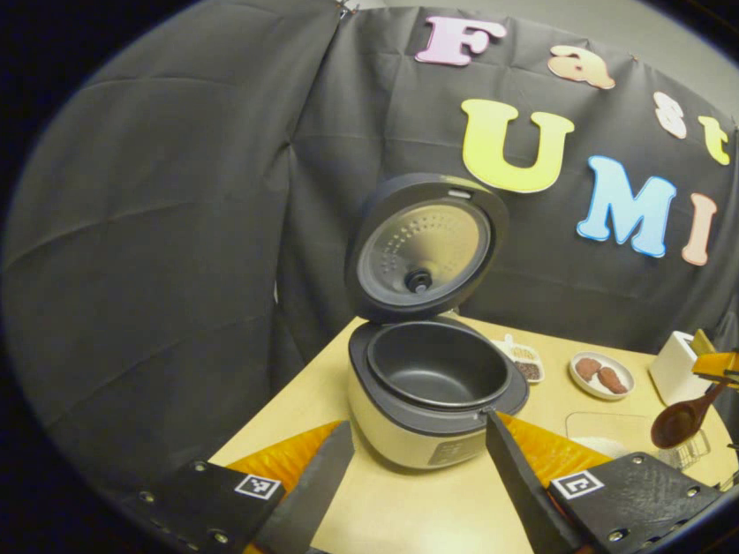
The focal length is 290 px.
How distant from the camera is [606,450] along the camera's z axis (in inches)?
11.59

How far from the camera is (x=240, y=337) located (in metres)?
0.834

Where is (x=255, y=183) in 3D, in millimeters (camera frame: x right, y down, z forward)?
(-356, -316, 767)

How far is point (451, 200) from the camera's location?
34.2cm

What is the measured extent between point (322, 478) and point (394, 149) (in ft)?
2.917

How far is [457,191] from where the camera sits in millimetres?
330

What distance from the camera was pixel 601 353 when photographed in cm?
64.7

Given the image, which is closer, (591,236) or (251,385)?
(591,236)

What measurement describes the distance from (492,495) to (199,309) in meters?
0.821

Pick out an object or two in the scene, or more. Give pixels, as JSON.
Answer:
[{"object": "wooden spoon", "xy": [678, 421]}, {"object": "rice cooker", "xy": [426, 395]}]

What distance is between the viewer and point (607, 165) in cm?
59.2

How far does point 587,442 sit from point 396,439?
414mm

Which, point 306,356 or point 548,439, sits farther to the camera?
point 306,356

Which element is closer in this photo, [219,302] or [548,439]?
[548,439]

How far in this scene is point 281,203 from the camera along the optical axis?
0.878m

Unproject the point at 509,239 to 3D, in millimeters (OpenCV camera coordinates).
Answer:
(412, -133, 764)

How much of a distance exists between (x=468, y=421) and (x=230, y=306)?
2.455ft

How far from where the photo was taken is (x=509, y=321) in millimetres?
831
